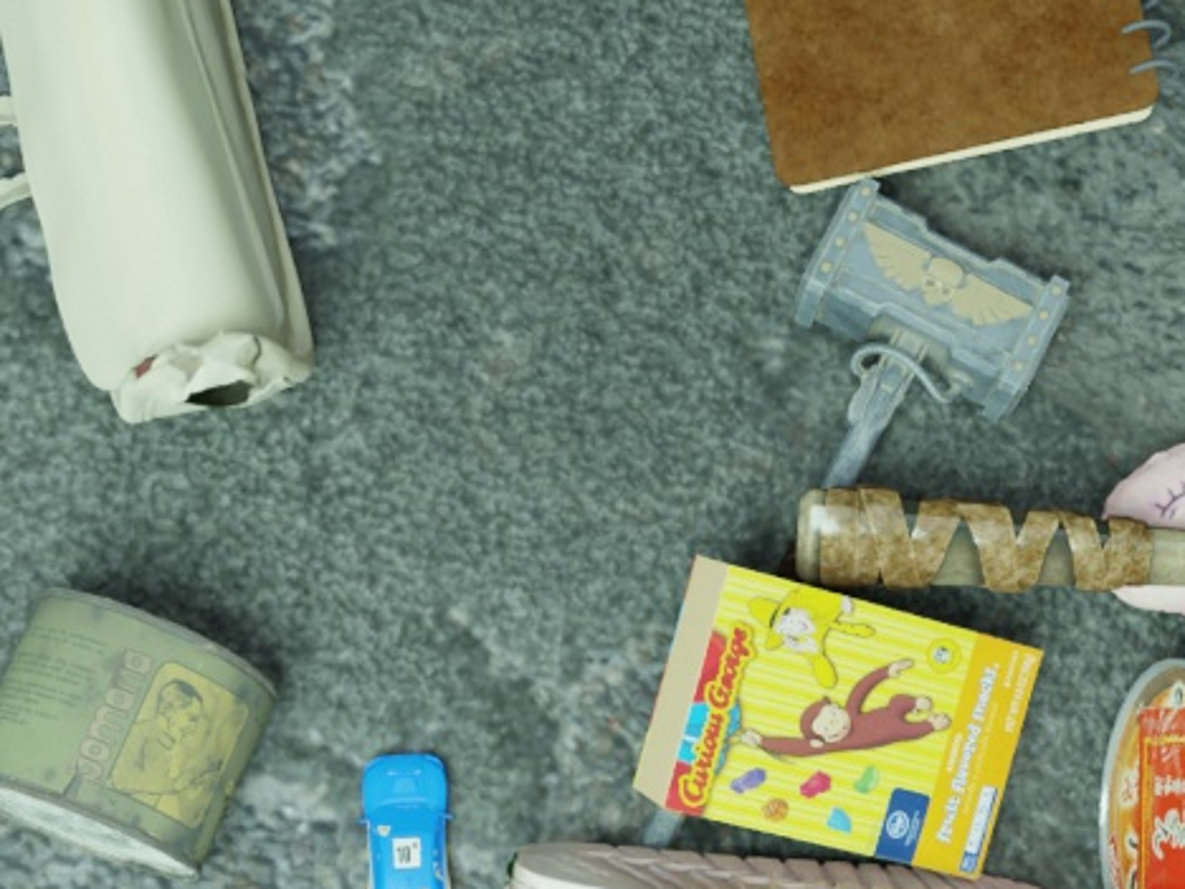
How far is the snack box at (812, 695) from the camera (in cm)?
85.4
